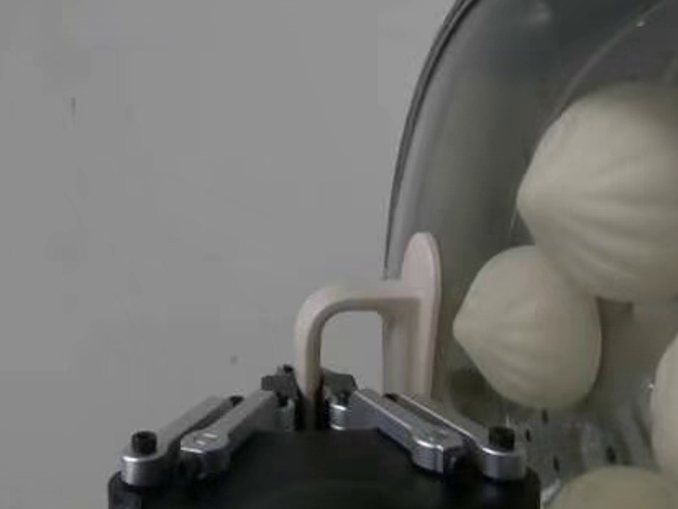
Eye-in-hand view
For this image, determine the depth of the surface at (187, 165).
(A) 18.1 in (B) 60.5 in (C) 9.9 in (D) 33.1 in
(A)
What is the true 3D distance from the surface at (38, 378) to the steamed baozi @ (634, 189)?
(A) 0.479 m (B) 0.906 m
(A)
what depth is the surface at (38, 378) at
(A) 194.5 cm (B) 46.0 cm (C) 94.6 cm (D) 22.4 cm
(B)
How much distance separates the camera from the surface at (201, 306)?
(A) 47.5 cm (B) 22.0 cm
(A)
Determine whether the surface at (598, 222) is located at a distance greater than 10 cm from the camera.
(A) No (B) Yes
(B)
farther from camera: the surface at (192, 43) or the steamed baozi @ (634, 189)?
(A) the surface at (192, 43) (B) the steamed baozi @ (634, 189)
(A)
